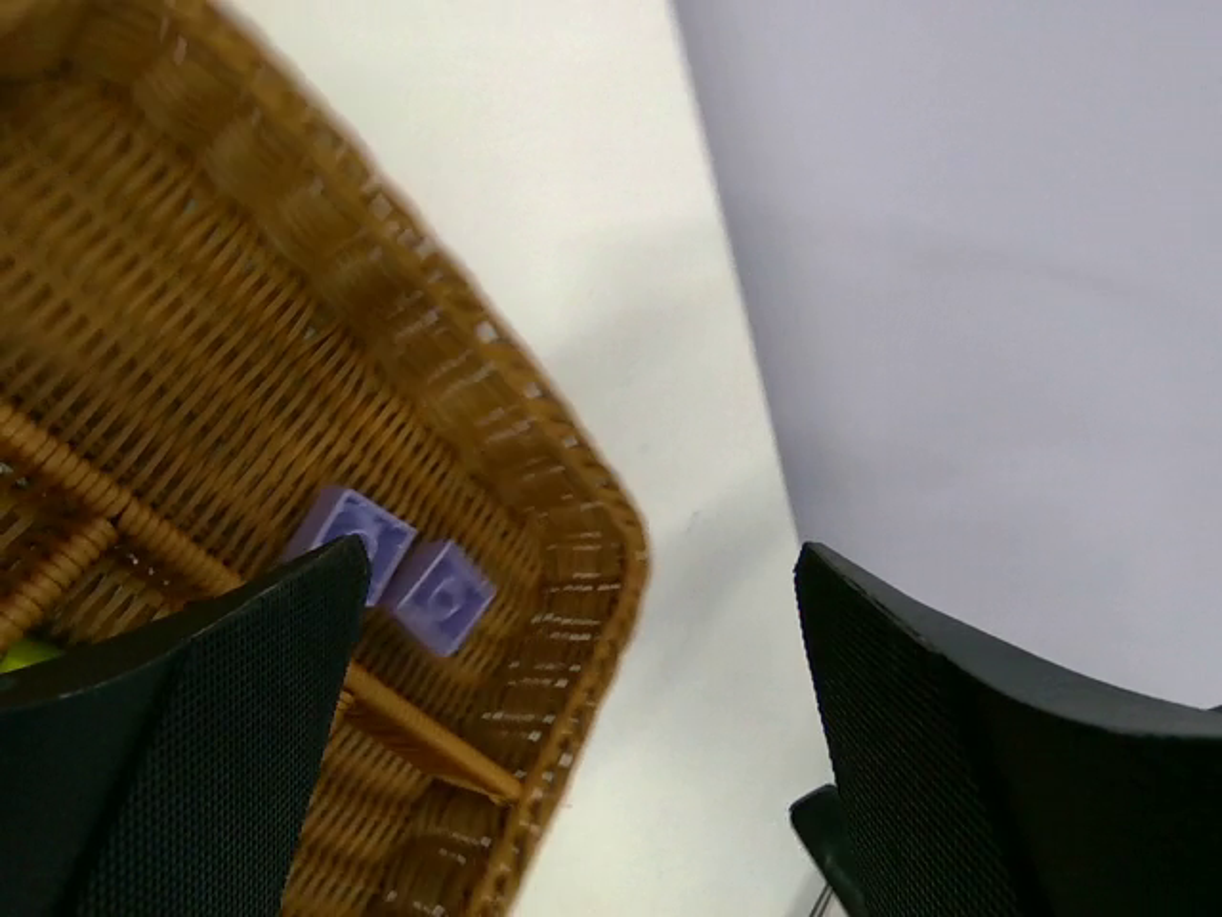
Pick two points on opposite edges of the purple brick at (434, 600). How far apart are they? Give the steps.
Physical size ≈ 3.5 cm
Edge pixels: (407, 629), (471, 564)
Size in pixels = sqrt((471 - 407)^2 + (629 - 564)^2) = 91 px
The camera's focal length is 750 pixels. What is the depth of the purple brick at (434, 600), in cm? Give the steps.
Depth = focal length * physical size / size in pixels = 750 * 3.5 / 91 = 28.8 cm
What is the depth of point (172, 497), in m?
0.237
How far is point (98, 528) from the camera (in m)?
0.181
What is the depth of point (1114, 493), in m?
0.466
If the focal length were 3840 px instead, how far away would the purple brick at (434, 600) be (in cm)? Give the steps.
Depth = focal length * physical size / size in pixels = 3840 * 3.5 / 91 = 147.7 cm
